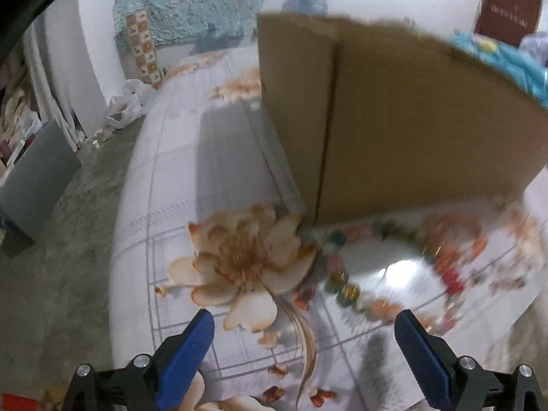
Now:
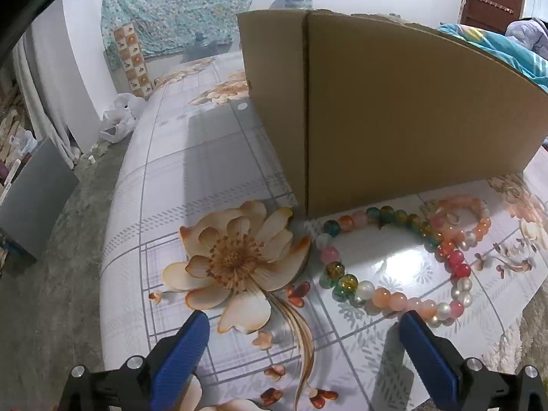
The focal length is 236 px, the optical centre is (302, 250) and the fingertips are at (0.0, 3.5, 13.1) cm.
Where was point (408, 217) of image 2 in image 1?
[411, 232]
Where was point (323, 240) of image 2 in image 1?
[329, 248]
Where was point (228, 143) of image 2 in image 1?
[239, 142]
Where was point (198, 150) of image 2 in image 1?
[208, 146]
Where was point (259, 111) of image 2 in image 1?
[271, 113]
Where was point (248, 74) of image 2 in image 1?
[264, 77]
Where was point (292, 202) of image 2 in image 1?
[301, 208]
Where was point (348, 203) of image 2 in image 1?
[354, 213]
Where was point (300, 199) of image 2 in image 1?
[309, 206]
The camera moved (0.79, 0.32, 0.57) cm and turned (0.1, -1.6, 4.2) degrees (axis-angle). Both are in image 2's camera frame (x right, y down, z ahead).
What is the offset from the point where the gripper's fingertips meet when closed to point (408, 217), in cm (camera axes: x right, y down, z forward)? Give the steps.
In image 1: (411, 232)
Lens distortion: small
Corrected for the turn = (411, 232) rotated by (-0.1, 1.6, -4.2) degrees = (417, 224)
Disparity in x = 417 - 408 = 9 px, too small to triangulate
Estimated depth ~ 14.0 cm
Right of the camera ~ 6.9 cm
Down from the camera ~ -2.1 cm
Offset = (right, down, depth) - fingertips = (6.9, -2.1, 14.0) - (0.0, 3.5, 13.1) = (6.9, -5.6, 0.9) cm
Between the fingers? no
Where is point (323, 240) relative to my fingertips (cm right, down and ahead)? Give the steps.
In image 1: (329, 248)
Lens distortion: small
Corrected for the turn = (329, 248) rotated by (-0.1, 1.6, -4.2) degrees = (335, 246)
Disparity in x = 335 - 323 = 12 px
Pixels from centre = 335 - 302 = 33 px
Depth = (focal length * move right - pixels from centre * move ahead) / disparity = (236 * 0.79 - 33 * 0.57) / 12 = (186.44 - 18.81) / 12 = 167.63 / 12 = 14.0 cm
Right of the camera = (x - centre x) * depth / focal length = (323 - 302) * 14.0 / 236 = 1.2 cm
Down from the camera = (y - centre y) * depth / focal length = (240 - 250) * 14.0 / 236 = -0.6 cm
Offset = (right, down, depth) - fingertips = (1.2, -0.6, 14.0) - (0.0, 3.5, 13.1) = (1.2, -4.1, 0.9) cm
Between the fingers? no
